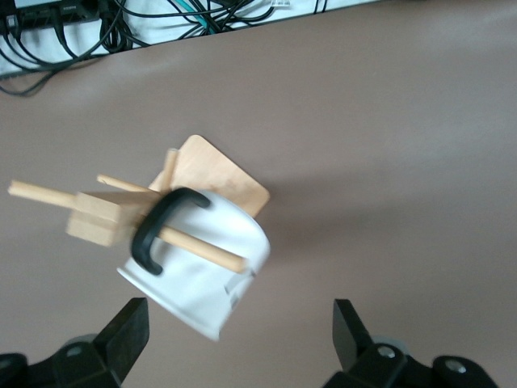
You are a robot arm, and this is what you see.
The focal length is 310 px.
What move in the plane perpendicular to the gripper's axis makes the tool tip face the peg at (206, 251) head-on?
left 22 millimetres; up 28 millimetres

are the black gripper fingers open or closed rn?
The gripper fingers are open, with a wide gap between them.

What's the forward offset of the peg at (206, 251) from the fingertips along the tool axis?
approx. 25 millimetres

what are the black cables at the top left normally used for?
They normally carry power or data between devices.

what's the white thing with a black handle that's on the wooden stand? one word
Mug

Estimate how much forward motion is left before the fingertips draw even with the cup at (203, 267).
approx. 55 millimetres

Distance and direction, both horizontal and vertical, from the gripper's aim to the cup at (203, 267)?
left 30 millimetres; up 9 millimetres

